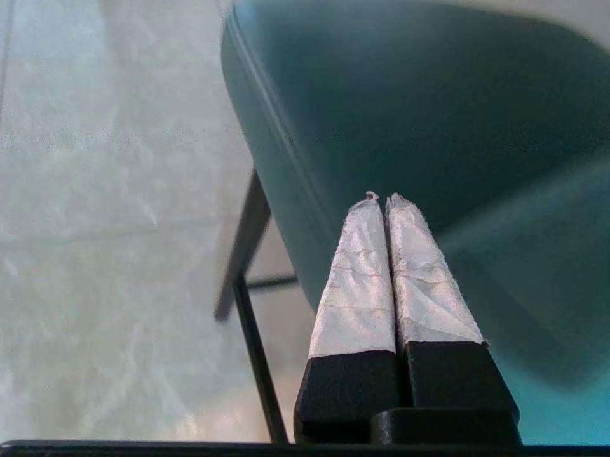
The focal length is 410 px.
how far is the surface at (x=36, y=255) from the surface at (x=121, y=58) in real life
0.705 metres
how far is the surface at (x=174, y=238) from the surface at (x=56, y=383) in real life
0.337 metres
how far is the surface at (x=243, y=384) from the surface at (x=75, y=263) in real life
0.402 metres
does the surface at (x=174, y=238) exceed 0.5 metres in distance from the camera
Yes
